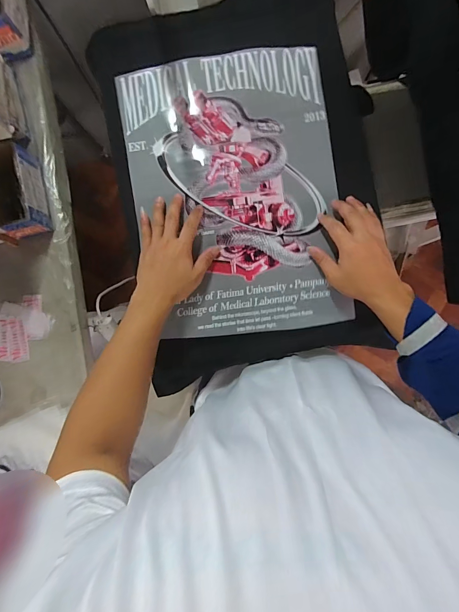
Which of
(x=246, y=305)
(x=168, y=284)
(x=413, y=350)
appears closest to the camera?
(x=413, y=350)

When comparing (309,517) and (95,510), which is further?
(95,510)

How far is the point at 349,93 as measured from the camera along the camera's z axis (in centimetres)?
50.5

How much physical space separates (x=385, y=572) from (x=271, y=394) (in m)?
0.211

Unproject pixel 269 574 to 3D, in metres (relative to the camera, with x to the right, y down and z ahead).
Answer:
(0.021, 0.140, 0.170)

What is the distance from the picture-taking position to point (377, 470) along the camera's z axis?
0.726 ft

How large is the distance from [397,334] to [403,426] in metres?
0.175

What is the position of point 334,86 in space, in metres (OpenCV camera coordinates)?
(0.172, -0.359, 0.502)

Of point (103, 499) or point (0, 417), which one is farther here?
point (0, 417)

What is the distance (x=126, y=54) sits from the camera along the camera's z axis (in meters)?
0.524

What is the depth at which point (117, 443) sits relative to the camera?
383mm

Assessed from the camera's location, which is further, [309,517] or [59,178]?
[59,178]

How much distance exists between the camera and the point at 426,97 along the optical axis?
543mm

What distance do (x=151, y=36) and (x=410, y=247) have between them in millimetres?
908

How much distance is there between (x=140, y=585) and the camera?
0.597 ft

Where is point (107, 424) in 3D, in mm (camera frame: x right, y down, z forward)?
(-139, 136, 376)

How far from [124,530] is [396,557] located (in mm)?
167

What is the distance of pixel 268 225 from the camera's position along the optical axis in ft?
1.652

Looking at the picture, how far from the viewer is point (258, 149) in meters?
0.506

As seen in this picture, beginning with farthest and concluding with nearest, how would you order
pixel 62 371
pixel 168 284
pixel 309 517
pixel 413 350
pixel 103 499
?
pixel 62 371, pixel 168 284, pixel 413 350, pixel 103 499, pixel 309 517

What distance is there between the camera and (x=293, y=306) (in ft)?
1.646

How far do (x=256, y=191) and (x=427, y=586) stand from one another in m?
0.477

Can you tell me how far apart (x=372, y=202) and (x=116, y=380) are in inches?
17.93
